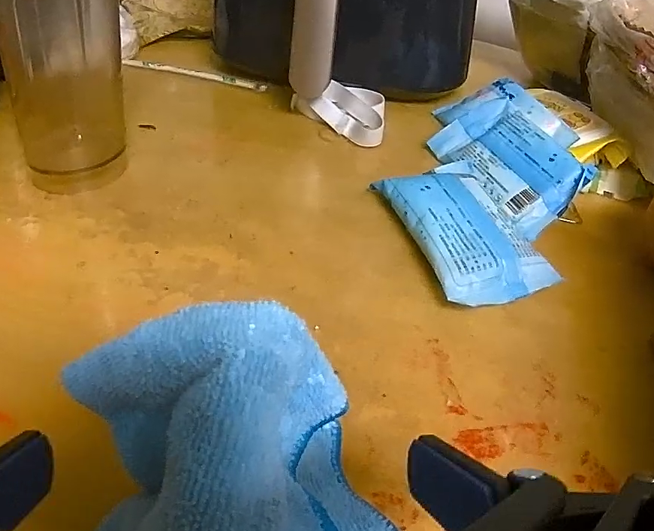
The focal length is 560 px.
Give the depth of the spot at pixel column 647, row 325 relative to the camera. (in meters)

roughly 0.313 m

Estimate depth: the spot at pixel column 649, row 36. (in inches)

roughly 13.2 in

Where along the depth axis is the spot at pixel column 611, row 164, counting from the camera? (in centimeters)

roughly 41.6 cm

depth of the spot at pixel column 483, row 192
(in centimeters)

roughly 35.7 cm

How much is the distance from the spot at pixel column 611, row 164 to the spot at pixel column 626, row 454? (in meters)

roughly 0.264 m

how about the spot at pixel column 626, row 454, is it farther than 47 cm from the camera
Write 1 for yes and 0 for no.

0

